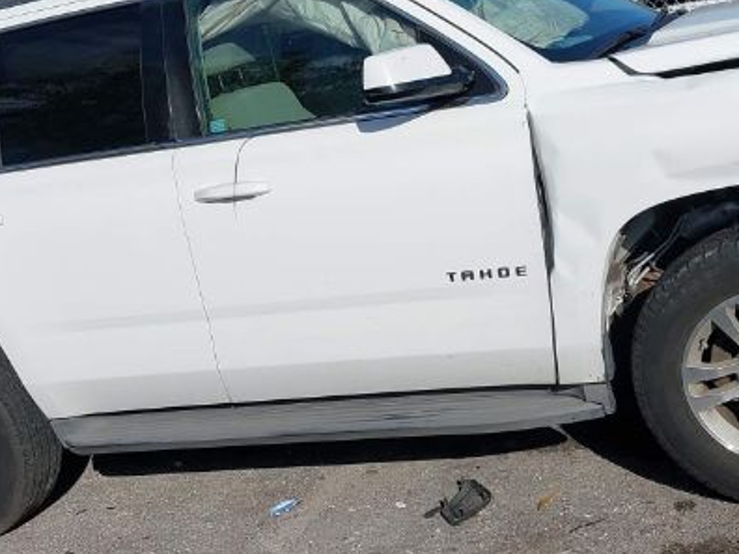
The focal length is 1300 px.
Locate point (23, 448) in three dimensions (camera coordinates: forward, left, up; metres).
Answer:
(5.12, 1.36, -0.67)

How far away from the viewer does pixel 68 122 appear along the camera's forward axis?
15.9ft

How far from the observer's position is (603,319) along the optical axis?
419cm

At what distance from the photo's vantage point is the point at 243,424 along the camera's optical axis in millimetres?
4721

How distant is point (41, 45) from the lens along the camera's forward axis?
194 inches

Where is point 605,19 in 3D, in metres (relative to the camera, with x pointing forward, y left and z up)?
(4.86, -0.89, 0.97)

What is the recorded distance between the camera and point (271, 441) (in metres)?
4.67

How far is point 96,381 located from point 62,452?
0.67 m

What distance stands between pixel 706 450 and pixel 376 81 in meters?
1.57

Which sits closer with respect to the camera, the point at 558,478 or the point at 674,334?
the point at 674,334

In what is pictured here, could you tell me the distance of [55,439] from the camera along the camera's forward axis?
5.26m

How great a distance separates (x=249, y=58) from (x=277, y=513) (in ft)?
5.77

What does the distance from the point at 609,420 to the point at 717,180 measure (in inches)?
63.6

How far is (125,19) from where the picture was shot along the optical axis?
4782mm

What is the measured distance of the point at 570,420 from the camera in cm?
428

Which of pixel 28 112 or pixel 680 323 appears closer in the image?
pixel 680 323

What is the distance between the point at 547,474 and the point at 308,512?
0.92 m

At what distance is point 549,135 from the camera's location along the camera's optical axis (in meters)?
4.08

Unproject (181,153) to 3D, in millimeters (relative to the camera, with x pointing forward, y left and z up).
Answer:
(4584, 666, 438)

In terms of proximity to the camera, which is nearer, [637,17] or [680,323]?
[680,323]

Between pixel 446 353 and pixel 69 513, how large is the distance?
208 centimetres
